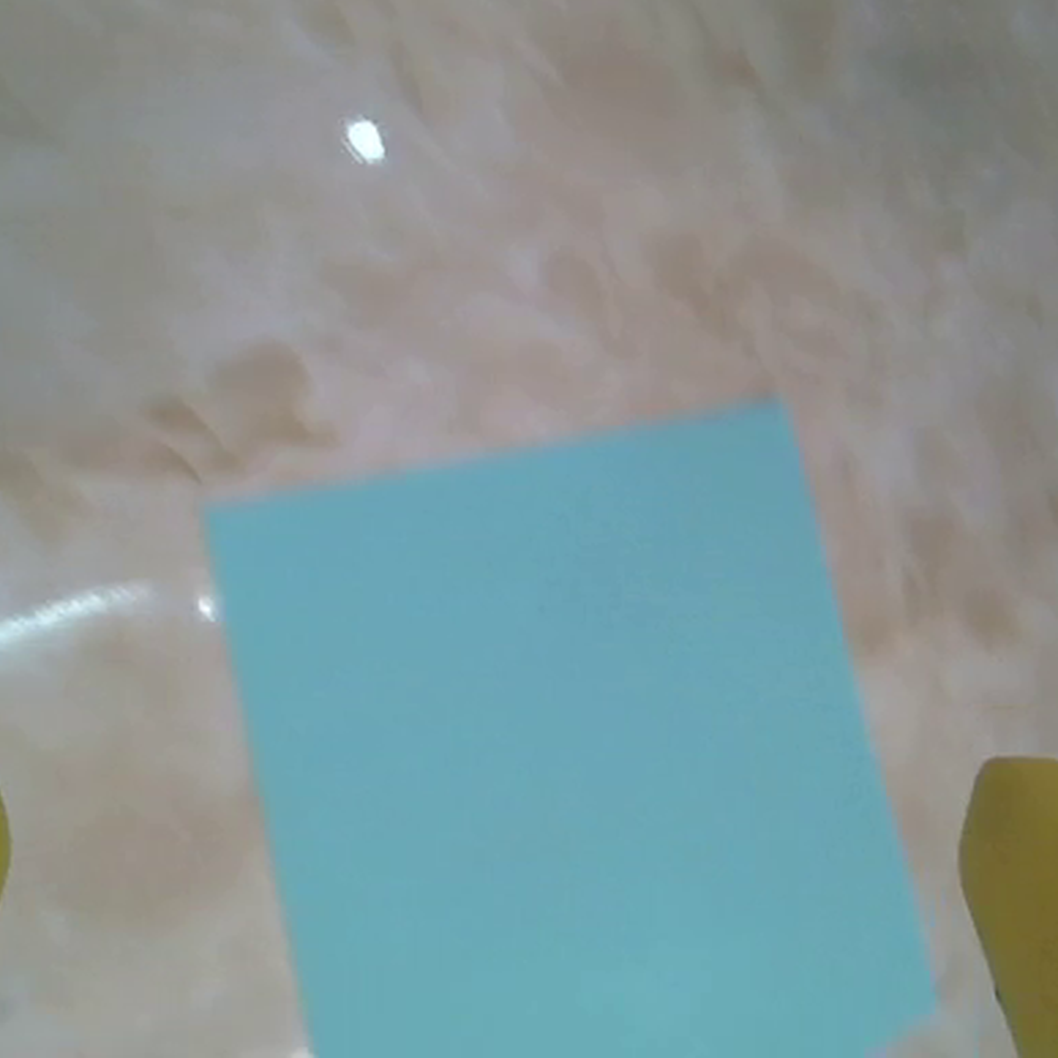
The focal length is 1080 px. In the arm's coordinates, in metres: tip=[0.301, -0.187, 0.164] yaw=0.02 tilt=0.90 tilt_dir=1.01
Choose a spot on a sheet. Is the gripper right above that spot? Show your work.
Sheet: at (563, 732)
Spot straight below the gripper: (56, 738)
Gap right in the image ≈ 0.125 m
Gap up in the image ≈ 0.000 m
Image right, in the arm's axes = (cos(yaw), sin(yaw)) = (cos(0.02), sin(0.02)) = (1.000, 0.020)
Image up, in the arm's axes = (-sin(yaw), cos(yaw)) = (-0.020, 1.000)
Move = gap right × image right + gap up × image up = 0.125 × (1.000, 0.020) + 0.000 × (-0.020, 1.000) = (0.125, 0.003) m
Target = tip + move = (0.301, -0.187) + (0.125, 0.003) = (0.426, -0.184) m
Distance to move = √(0.125² + 0.003²) = 0.125 m
Lined up (within 0.02 m)? 0.125 ≥ 0.02, so no
